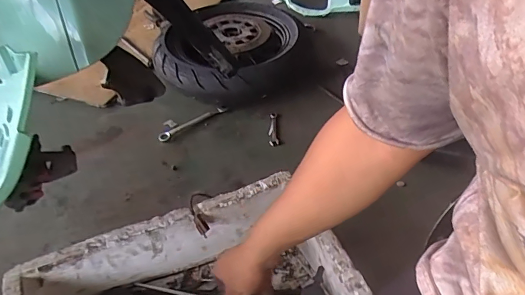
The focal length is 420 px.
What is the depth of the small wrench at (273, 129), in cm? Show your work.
Edges: (271, 112), (275, 147)
Physical span across the line of sight ≈ 8.7 cm
Span in pixels = √((275 − 271)² + (147 − 112)²) = 35 px
Depth = focal length × physical span ÷ span in pixels = 420 × 8.7 ÷ 35 = 104.4 cm
